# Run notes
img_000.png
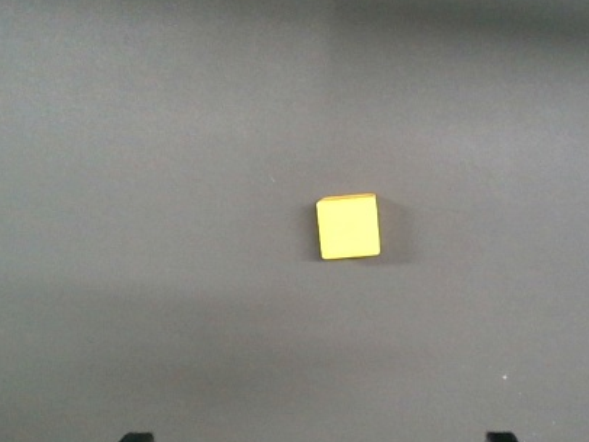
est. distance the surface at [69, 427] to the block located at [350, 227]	14.2 in
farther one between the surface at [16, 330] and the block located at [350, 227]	the surface at [16, 330]
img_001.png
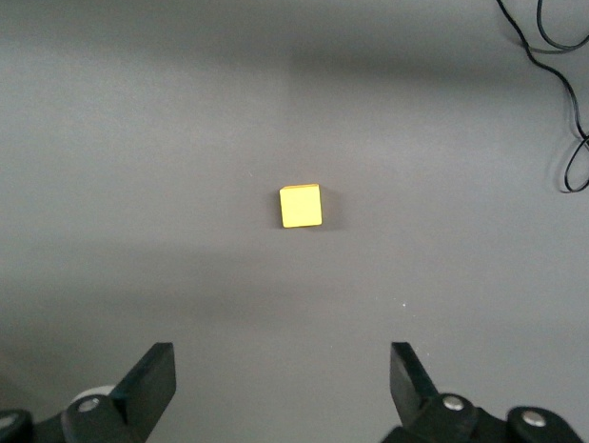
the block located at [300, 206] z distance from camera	18.5 in
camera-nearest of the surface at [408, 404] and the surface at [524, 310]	the surface at [408, 404]
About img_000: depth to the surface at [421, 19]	19.6 in
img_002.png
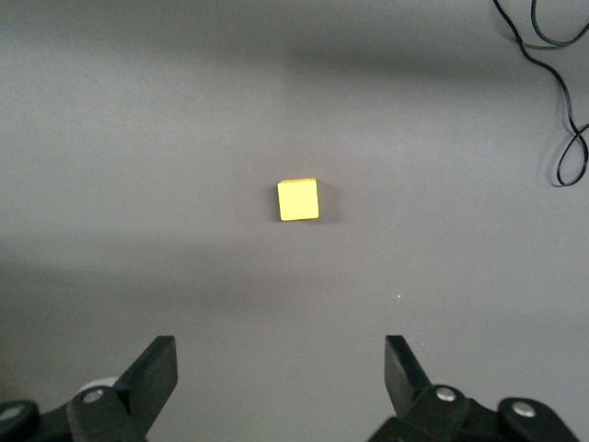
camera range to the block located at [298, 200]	18.3 in
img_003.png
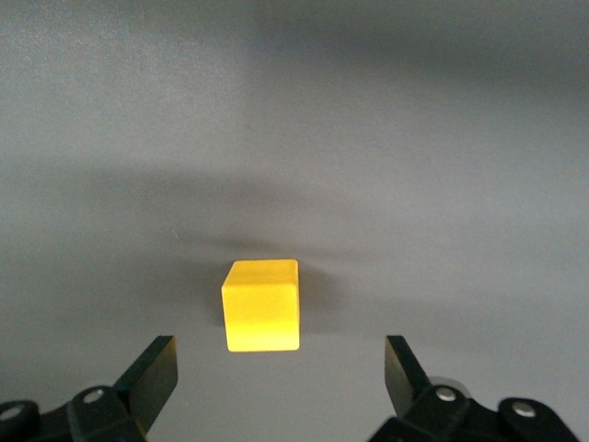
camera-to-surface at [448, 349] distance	11.7 in
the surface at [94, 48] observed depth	9.5 in
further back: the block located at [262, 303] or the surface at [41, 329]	the surface at [41, 329]
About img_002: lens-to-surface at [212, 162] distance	20.2 in
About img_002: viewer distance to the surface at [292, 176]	20.1 in
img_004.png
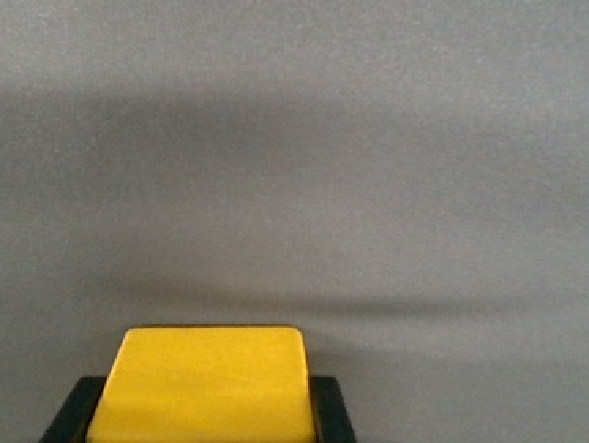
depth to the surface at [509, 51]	6.2 in
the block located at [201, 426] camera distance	5.1 in
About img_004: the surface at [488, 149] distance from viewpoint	6.4 in
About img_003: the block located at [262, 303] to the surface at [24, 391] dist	9.7 in
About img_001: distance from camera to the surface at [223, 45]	19.6 in
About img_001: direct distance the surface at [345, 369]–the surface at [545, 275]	12.7 in
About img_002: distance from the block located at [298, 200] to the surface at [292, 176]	2.3 in
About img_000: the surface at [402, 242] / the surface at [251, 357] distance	7.3 in
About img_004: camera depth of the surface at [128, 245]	6.5 in
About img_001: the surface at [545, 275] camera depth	20.3 in
